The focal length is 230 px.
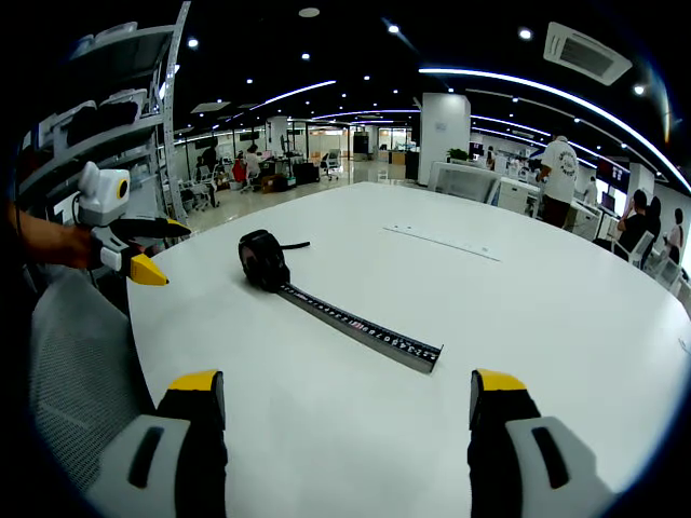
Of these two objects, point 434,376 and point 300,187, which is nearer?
point 434,376

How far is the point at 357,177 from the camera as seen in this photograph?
508.6cm

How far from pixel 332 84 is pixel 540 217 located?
518.7 cm

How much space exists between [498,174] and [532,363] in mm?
1191

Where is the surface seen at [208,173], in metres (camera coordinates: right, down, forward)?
(-3.566, -2.370, 4.632)

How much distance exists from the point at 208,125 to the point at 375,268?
704.0cm

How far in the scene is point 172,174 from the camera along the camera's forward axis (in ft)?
2.472

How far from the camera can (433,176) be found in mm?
1070

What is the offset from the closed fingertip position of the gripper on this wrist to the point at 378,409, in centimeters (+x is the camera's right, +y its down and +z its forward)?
(2.2, 7.0, 5.5)

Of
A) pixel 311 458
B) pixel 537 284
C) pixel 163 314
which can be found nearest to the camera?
pixel 311 458

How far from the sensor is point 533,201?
2.354 m

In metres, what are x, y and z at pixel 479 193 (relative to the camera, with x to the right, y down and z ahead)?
(0.747, -0.422, 1.118)

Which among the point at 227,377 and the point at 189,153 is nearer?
the point at 227,377

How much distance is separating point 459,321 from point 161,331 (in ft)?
1.411

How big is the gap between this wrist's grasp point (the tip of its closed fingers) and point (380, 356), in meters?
0.120

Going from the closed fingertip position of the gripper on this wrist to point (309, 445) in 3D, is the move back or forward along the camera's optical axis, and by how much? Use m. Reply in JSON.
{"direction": "forward", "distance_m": 0.023}

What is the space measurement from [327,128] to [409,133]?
2215 millimetres

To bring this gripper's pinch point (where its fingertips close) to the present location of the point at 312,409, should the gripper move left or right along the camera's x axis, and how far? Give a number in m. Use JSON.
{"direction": "left", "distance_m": 0.039}

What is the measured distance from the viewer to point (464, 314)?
28.9 centimetres

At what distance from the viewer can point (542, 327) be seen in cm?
24.7

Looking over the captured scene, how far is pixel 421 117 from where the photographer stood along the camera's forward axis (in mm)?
4673

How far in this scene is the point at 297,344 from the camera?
0.251 metres

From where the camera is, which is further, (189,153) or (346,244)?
(189,153)

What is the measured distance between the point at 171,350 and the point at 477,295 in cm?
46.0

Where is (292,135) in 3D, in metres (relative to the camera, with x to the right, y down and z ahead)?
(-1.590, -3.606, 5.390)

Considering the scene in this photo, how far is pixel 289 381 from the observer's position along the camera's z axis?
0.207 meters

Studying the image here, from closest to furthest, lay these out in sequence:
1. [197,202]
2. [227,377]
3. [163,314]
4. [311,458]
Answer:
[311,458]
[227,377]
[163,314]
[197,202]
